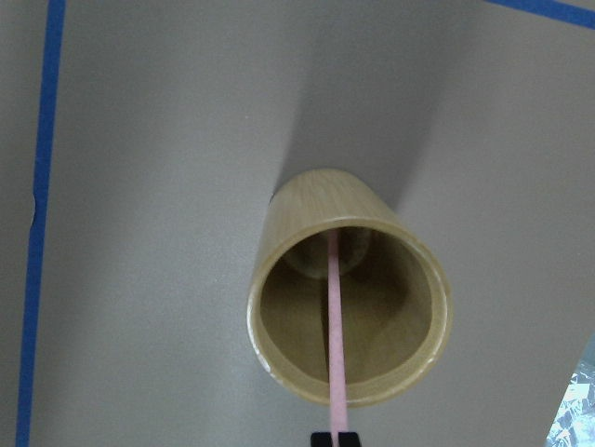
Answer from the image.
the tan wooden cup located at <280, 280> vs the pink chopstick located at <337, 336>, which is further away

tan wooden cup

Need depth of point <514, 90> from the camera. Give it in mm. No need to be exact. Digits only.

268

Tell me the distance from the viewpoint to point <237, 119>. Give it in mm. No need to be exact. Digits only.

269

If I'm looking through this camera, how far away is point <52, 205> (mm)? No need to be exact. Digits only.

280

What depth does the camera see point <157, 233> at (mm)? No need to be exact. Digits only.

287

